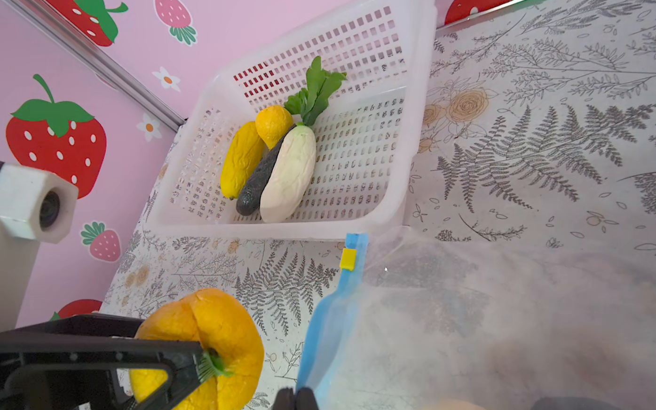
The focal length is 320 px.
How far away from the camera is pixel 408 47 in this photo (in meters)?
0.38

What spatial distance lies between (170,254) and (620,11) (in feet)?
2.06

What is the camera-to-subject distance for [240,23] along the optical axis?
0.53m

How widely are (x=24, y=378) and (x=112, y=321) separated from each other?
0.07 m

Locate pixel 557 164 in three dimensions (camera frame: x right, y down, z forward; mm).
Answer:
(190, -30, 291)

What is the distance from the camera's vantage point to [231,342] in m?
0.14

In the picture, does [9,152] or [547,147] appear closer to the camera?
[547,147]

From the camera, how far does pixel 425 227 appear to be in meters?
0.32

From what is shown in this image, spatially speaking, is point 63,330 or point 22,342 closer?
point 22,342

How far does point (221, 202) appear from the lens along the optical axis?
48.5 centimetres

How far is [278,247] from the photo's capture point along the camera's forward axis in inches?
16.20

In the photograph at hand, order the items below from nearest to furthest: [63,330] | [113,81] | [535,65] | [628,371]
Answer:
1. [63,330]
2. [628,371]
3. [535,65]
4. [113,81]

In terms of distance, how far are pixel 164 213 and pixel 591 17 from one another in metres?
0.51

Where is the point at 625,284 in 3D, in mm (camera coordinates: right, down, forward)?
(199, 52, 233)

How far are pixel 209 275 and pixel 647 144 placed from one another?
1.573 ft

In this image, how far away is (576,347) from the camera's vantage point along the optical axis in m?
0.23

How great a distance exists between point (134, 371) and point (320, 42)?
0.39 m

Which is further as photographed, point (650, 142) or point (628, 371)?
point (650, 142)

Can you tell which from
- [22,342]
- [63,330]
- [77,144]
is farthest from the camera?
[77,144]

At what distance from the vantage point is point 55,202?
15.1 cm

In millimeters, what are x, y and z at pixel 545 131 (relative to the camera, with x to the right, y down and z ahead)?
(191, -59, 309)

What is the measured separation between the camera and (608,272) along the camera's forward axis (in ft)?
0.79

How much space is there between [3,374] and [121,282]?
576 mm
